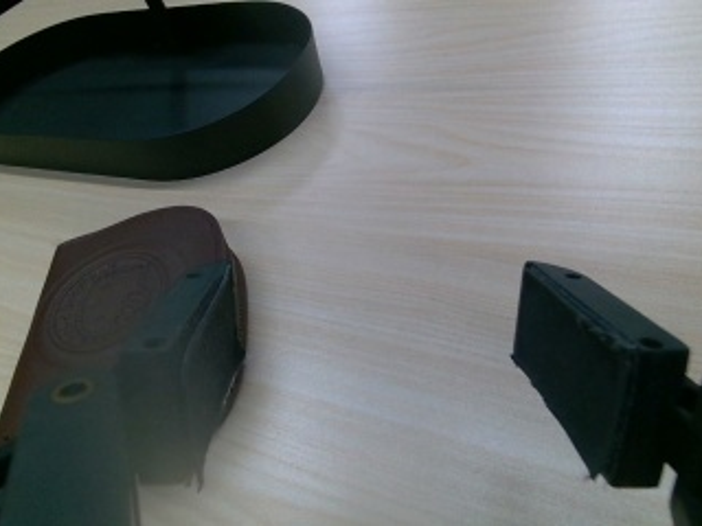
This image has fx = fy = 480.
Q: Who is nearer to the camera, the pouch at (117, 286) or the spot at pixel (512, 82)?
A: The pouch at (117, 286).
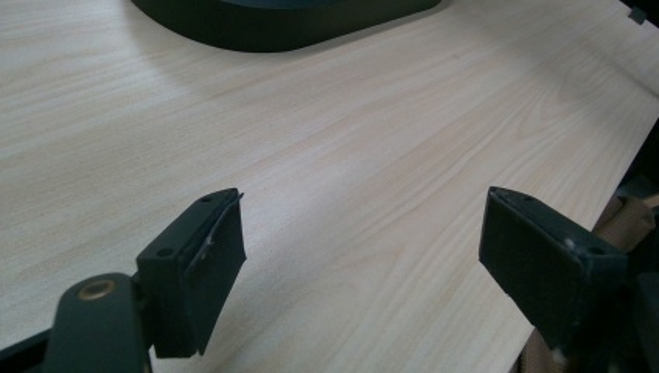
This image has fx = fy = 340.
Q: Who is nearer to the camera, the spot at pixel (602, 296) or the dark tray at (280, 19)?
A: The spot at pixel (602, 296).
